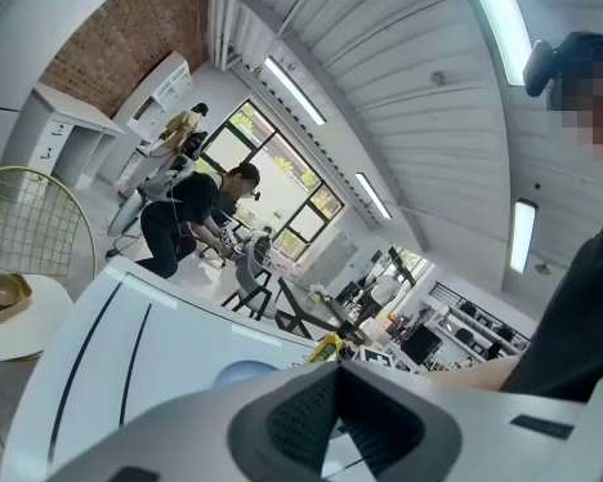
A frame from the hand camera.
<question>In terms of distance to the camera, which is greater: the point at x=210, y=352 or the point at x=419, y=98? Tell me briefly.</question>
<answer>The point at x=419, y=98.</answer>
<question>Work out how far the point at x=282, y=235 is from the camera's viewpoint. Answer in metres. Tell me briefly.</question>
<answer>Looks like 4.58 m.</answer>
<question>Estimate the real-world distance between the point at x=285, y=157 and the point at x=210, y=352. Answer in metres. Tell me briefly.</question>
<answer>Roughly 4.48 m.</answer>
<question>Depth-wise, which is further back, the point at x=293, y=321 or the point at x=281, y=269? Tell me briefly.</question>
<answer>That's the point at x=281, y=269.</answer>
